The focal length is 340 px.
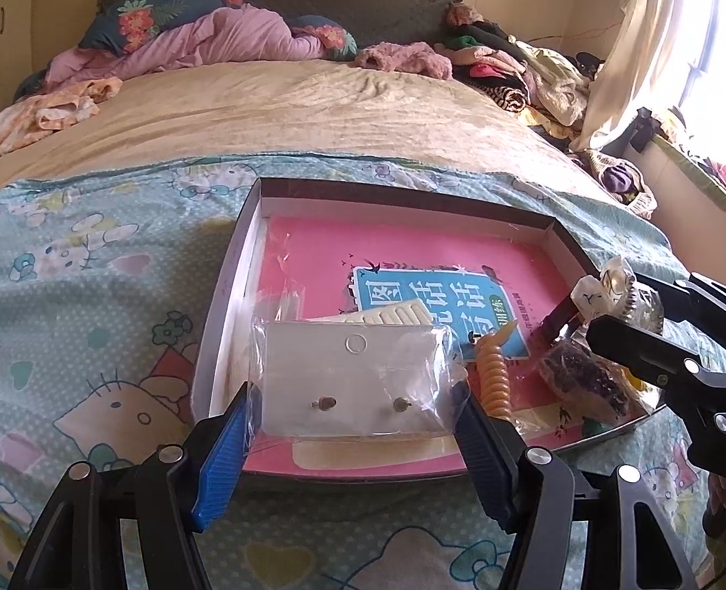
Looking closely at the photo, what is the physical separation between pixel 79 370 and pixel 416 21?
2.11 metres

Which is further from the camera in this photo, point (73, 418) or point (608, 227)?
point (608, 227)

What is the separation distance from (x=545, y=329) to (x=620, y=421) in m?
0.09

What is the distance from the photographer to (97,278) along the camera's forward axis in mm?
181

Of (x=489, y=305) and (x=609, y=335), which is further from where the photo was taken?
(x=489, y=305)

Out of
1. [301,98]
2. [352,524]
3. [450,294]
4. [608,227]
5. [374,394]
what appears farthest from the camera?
[301,98]

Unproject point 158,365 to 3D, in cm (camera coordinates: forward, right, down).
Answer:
(16.7, -11.9, 4.0)

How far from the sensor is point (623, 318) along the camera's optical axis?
0.11m

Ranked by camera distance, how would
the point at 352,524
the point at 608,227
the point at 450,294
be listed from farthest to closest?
the point at 608,227 → the point at 450,294 → the point at 352,524

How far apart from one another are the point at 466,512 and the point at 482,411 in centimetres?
9.0

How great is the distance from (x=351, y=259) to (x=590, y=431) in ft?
0.71

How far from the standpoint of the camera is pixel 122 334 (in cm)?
17.4

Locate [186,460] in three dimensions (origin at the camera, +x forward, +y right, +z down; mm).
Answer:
(66, -42, 39)

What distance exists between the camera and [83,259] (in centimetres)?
20.3

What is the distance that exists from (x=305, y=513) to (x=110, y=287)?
0.19 metres

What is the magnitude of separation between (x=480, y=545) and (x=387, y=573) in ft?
0.17

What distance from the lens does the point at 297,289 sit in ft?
0.73

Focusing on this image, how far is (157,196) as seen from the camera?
28.1 cm

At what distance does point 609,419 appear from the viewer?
6.40 inches

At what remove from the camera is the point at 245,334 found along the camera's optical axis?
0.596 feet

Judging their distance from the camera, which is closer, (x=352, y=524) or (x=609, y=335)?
(x=609, y=335)

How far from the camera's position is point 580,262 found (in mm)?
278

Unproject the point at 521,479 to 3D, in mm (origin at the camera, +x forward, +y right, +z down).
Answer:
(66, 39, 44)
